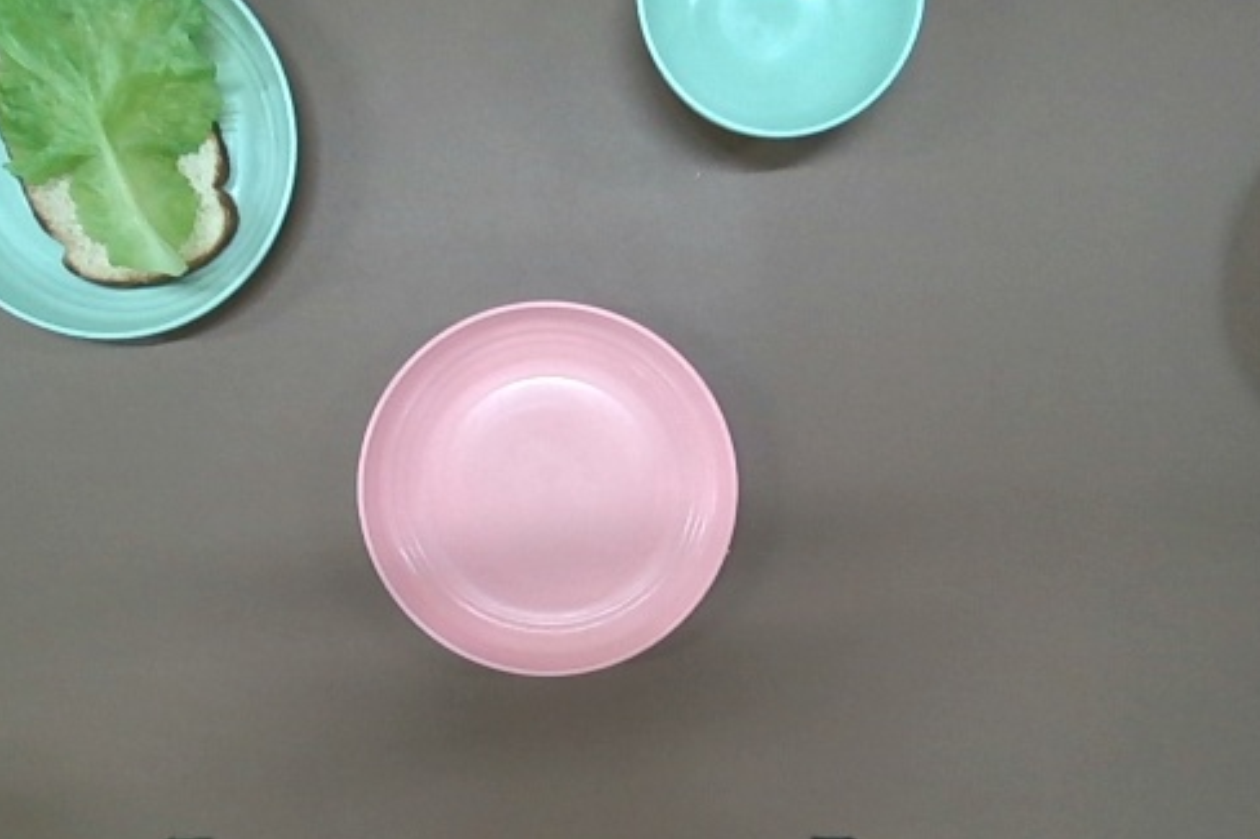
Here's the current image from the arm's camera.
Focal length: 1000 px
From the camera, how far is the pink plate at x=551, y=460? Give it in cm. About 54.2 cm from the camera.
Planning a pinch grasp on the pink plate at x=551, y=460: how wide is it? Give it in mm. 197 mm wide.
